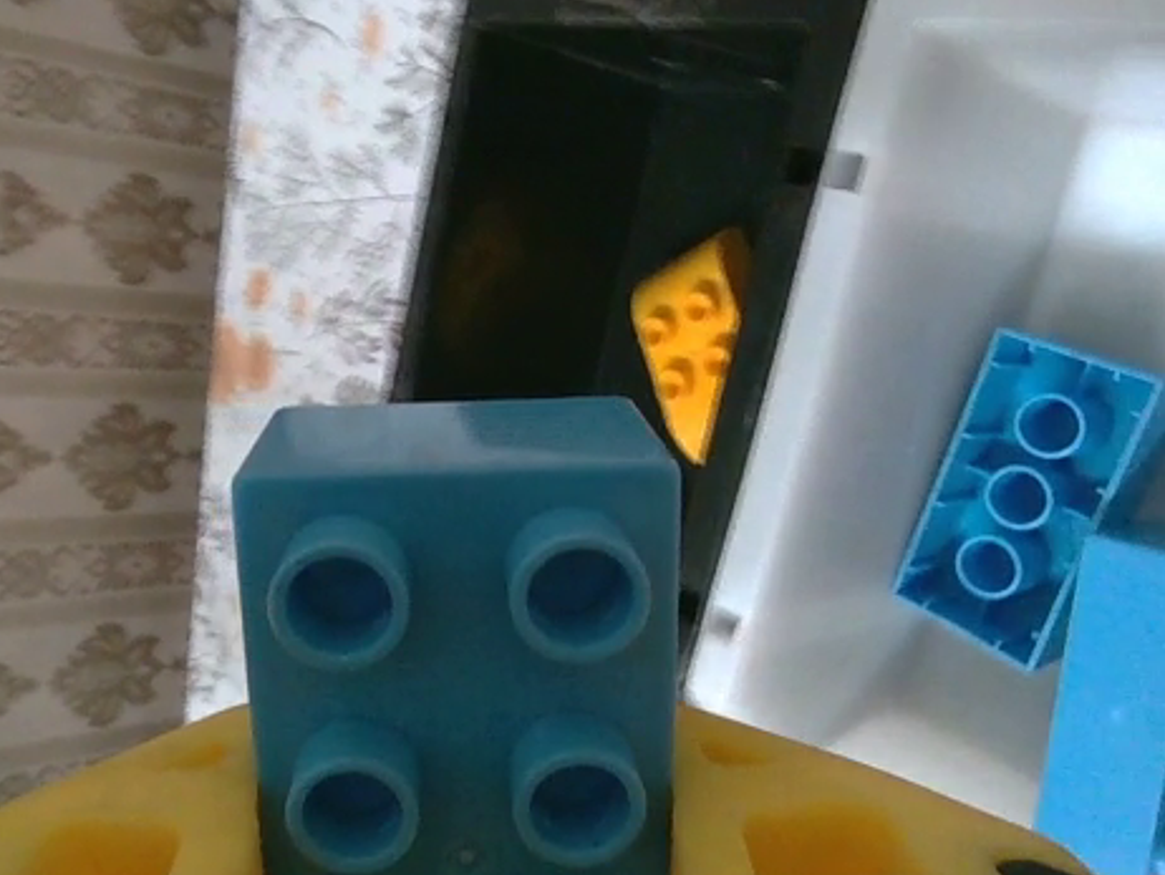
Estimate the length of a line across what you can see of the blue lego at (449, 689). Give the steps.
Actual size ≈ 3.1 cm
Endpoints: (250, 689), (674, 689)
Apparent size = 674 - 250 = 424 px
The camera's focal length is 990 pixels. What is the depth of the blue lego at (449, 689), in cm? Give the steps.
Distance = focal length × actual size / apparent size = 990 × 3.1 / 424 = 7.2 cm
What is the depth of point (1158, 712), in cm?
17.2
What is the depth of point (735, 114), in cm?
28.3
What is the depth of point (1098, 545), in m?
0.181
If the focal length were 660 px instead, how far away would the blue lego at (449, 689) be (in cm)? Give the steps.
Distance = focal length × actual size / apparent size = 660 × 3.1 / 424 = 4.8 cm
